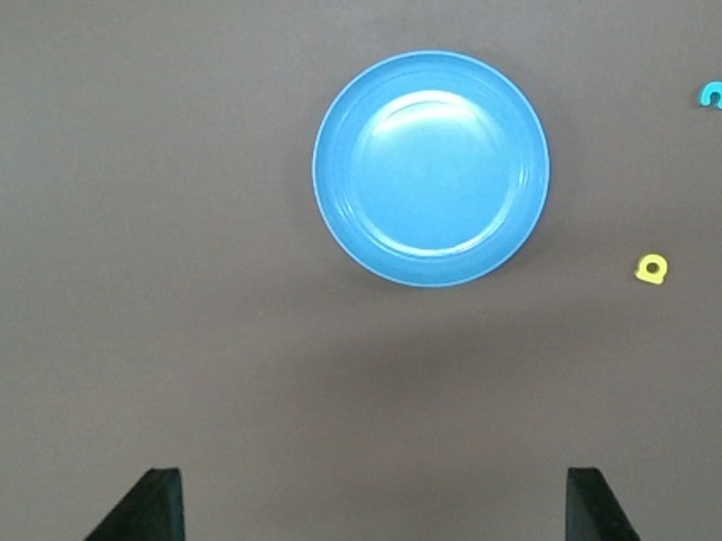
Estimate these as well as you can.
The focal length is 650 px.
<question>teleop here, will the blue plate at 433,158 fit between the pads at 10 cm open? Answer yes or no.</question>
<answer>No</answer>
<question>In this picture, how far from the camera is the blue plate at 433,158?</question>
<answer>22.0 in</answer>
